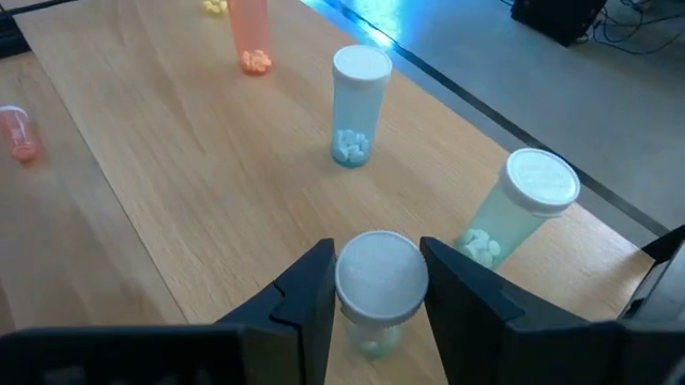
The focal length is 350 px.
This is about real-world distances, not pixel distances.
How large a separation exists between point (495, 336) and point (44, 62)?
11.82 inches

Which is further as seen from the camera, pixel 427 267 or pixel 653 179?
pixel 653 179

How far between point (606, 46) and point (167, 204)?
2.93 metres

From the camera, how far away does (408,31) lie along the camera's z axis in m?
2.18

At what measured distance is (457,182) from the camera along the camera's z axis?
0.654ft

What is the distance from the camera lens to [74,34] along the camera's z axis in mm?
244

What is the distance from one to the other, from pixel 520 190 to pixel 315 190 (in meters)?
0.10

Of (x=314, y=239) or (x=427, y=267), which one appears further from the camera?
(x=314, y=239)

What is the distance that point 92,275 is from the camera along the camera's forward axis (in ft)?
0.96

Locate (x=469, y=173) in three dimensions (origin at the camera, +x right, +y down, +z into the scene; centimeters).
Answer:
(7.0, -1.1, 20.4)

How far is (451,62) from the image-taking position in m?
2.02

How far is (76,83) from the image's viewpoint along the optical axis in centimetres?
21.6

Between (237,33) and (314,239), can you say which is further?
(237,33)

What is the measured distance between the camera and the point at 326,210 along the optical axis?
181mm

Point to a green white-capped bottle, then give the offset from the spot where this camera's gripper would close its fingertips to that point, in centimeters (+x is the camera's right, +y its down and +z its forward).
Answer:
(375, 281), offset (-0.4, 0.5, -1.7)

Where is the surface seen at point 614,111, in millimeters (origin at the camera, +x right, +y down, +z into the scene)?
(1467, -447, 1898)

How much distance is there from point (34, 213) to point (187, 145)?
9.48 inches

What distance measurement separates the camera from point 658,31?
2.39m
